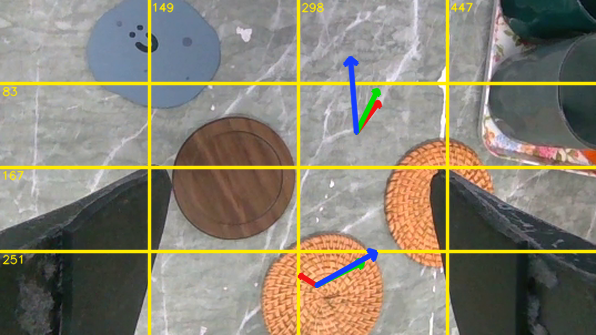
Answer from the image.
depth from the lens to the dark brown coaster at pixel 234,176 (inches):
13.9
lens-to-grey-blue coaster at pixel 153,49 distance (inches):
13.5
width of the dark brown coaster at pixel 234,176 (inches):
3.6
